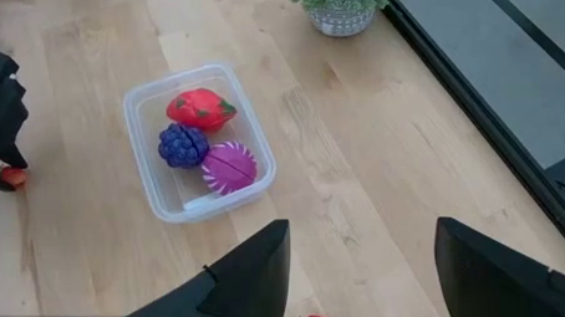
more distant: the surface at column 413, row 81 or the surface at column 512, row 311:
The surface at column 413, row 81.
real distance the surface at column 288, row 105 to the surface at column 512, row 311:
43.7cm.
camera-to-surface at column 91, row 72 distance:
54.0cm.
distance camera to the surface at column 446, row 179:
42.3cm.
camera-to-surface at column 288, row 105 distance:
49.1cm.
the surface at column 495, row 205 depth value:
40.3cm.
distance camera to the surface at column 488, row 86:
152.3cm.
